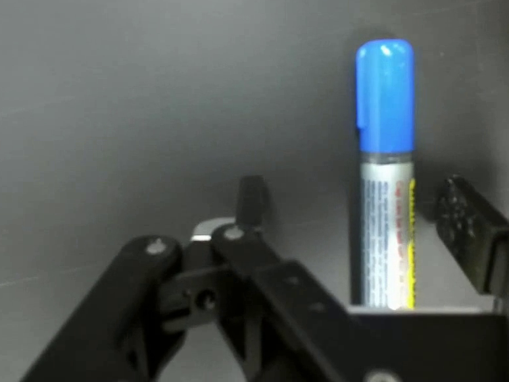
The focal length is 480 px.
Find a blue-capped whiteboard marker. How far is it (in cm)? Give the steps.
Position in the image: (386, 54)
Opposite edges: (360, 174), (413, 173)
Span in the image = √((413 - 360)² + (174 - 173)²) = 53 px
Real span ≈ 1.7 cm
Depth = focal length · real span / span in the image = 480 · 1.7 / 53 = 15.4 cm
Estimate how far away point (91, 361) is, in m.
0.08
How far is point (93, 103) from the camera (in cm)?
16.8
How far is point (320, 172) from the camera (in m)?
0.17
